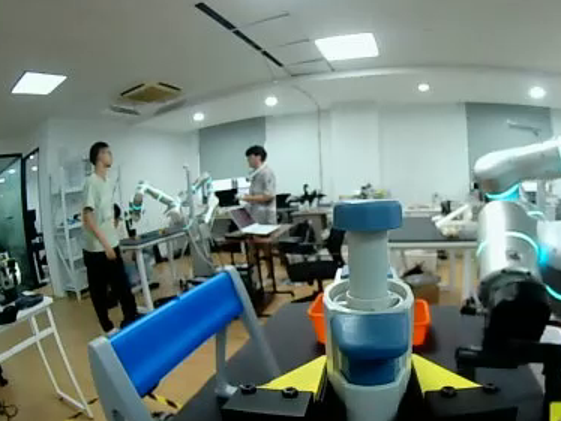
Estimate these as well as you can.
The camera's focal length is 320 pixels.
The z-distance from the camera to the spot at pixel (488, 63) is 309.1 cm.
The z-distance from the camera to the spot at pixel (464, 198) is 485.4 cm.
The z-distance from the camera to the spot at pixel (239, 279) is 52.2 cm.
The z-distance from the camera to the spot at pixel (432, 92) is 432.2 cm.
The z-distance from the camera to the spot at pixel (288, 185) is 596.0 cm.
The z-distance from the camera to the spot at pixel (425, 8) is 210.8 cm.
